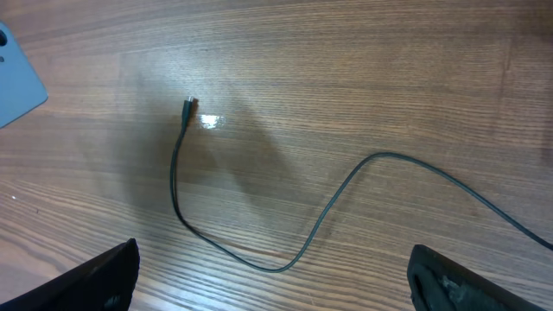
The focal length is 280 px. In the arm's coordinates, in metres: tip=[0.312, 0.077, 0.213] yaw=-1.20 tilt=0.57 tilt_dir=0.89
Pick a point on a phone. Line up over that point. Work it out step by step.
Phone: pixel (23, 94)
Where the gripper would land: (335, 200)
Gap right in the picture ~ -0.239 m
Gap up in the picture ~ 0.091 m
Picture right, in the arm's axes = (cos(yaw), sin(yaw)) = (cos(-1.20), sin(-1.20)) = (0.362, -0.932)
Picture up, in the arm's axes = (-sin(yaw), cos(yaw)) = (0.932, 0.362)
Move = gap right * picture right + gap up * picture up = -0.239 * (0.362, -0.932) + 0.091 * (0.932, 0.362) = (-0.002, 0.256) m
New position = tip + move = (0.312, 0.077) + (-0.002, 0.256) = (0.310, 0.333) m
Distance to move = sqrt((-0.002)**2 + 0.256**2) = 0.256 m
Lined up already (within 0.02 m)? 0.256 >= 0.02, so no
